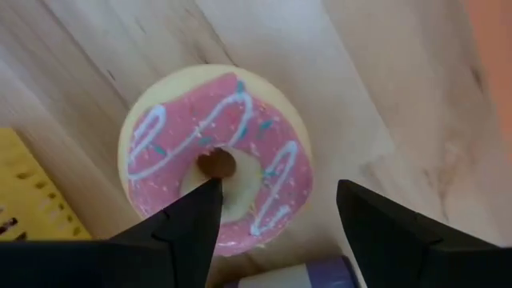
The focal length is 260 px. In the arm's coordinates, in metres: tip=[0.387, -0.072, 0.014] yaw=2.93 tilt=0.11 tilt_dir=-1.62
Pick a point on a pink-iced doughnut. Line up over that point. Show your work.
Pink-iced doughnut: pixel (218, 161)
Spot straight below the gripper: (281, 189)
Gap right in the picture ≈ -0.026 m
Gap up in the picture ≈ 0.011 m
Picture right, in the arm's axes = (cos(yaw), sin(yaw)) = (cos(2.93), sin(2.93)) = (-0.978, 0.210)
Picture up, in the arm's axes = (-sin(yaw), cos(yaw)) = (-0.210, -0.978)
Move = gap right × picture right + gap up × picture up = -0.026 × (-0.978, 0.210) + 0.011 × (-0.210, -0.978) = (0.023, -0.016) m
Target = tip + move = (0.387, -0.072) + (0.023, -0.016) = (0.410, -0.088) m
Distance to move = √(0.023² + (-0.016)²) = 0.028 m
Lined up before moving (within 0.02 m)? 0.028 ≥ 0.02, so no
